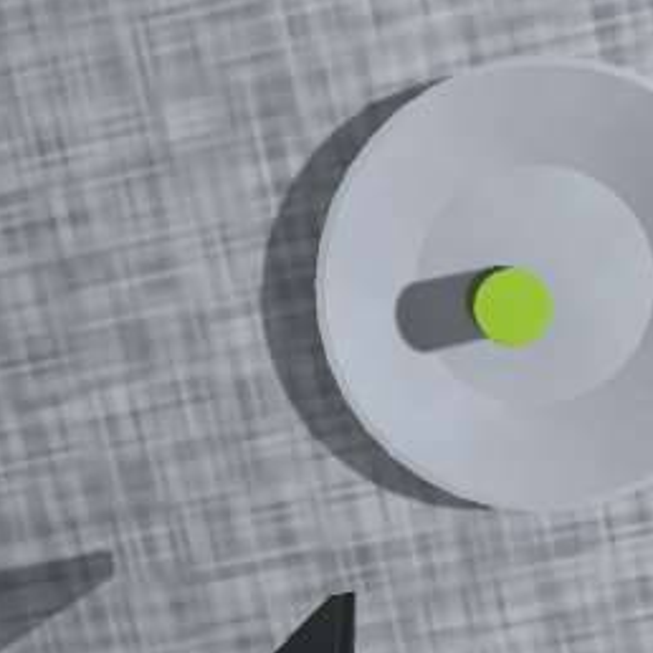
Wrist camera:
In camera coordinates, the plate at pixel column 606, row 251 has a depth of 11.3 inches.
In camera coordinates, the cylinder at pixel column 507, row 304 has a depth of 10.2 inches.
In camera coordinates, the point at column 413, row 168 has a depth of 11.0 inches.
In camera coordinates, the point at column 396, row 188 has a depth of 11.0 inches.
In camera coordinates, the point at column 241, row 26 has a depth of 11.5 inches.
